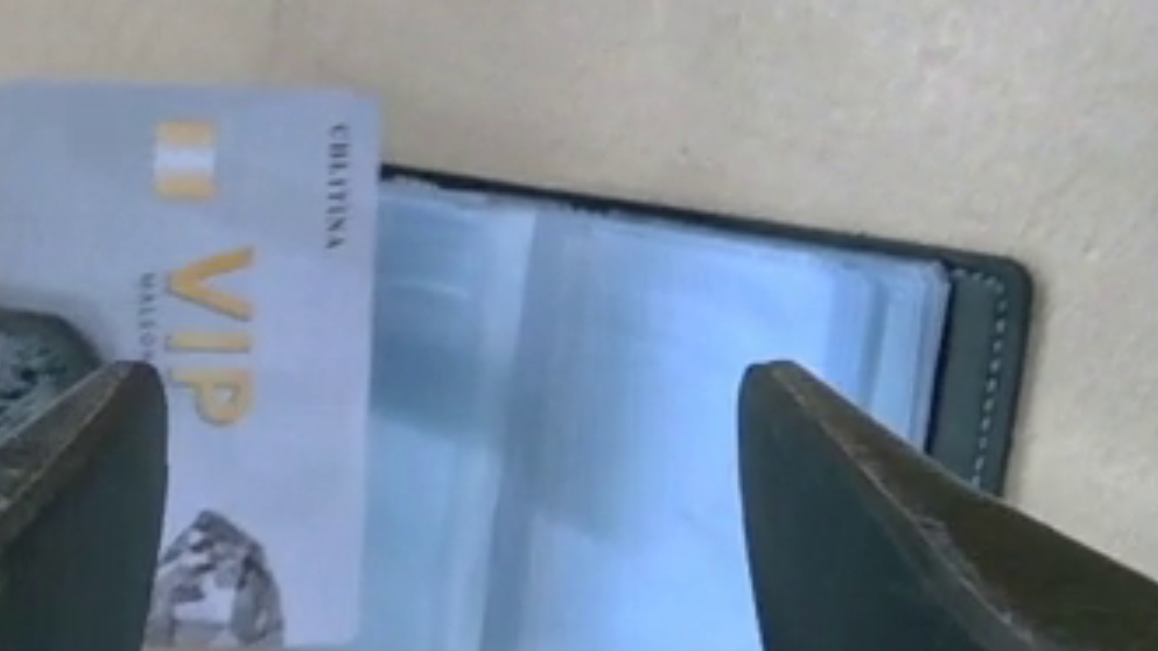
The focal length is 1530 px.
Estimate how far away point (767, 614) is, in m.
0.13
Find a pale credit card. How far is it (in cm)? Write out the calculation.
Pixel: (183, 194)
Edges: (171, 641), (188, 88)
Size in pixels = √((188 - 171)² + (641 - 88)²) = 553 px
Real size ≈ 8.2 cm
Distance = focal length · real size / size in pixels = 1530 · 8.2 / 553 = 22.7 cm
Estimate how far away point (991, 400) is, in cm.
22.4
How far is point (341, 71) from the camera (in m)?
0.31
